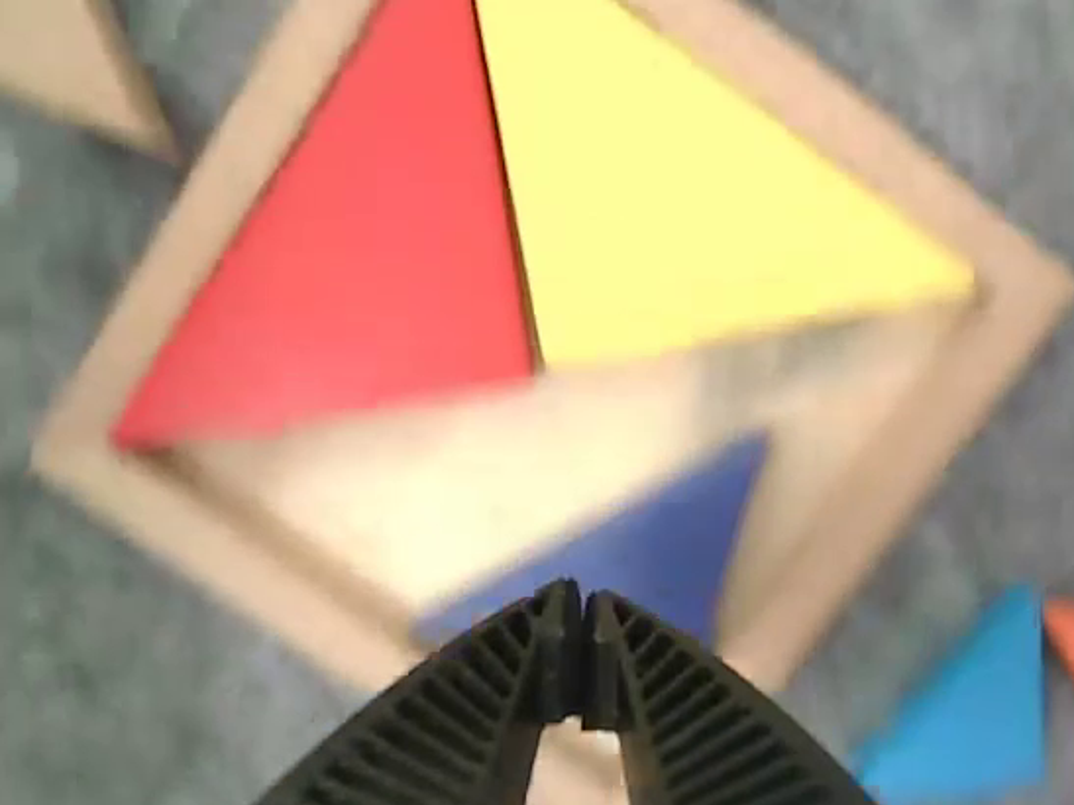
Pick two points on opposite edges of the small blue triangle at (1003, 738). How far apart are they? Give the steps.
Actual size ~ 2.5 cm
Opposite edges: (932, 673), (1044, 775)
Size in pixels = sqrt((1044 - 932)**2 + (775 - 673)**2) = 151 px
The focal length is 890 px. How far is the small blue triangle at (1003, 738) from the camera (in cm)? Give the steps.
Depth = focal length * actual size / size in pixels = 890 * 2.5 / 151 = 14.7 cm
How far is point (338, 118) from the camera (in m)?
0.14
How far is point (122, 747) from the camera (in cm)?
16.8
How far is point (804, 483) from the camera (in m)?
0.15
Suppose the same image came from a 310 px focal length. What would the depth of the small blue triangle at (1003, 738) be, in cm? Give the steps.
Depth = focal length * actual size / size in pixels = 310 * 2.5 / 151 = 5.1 cm
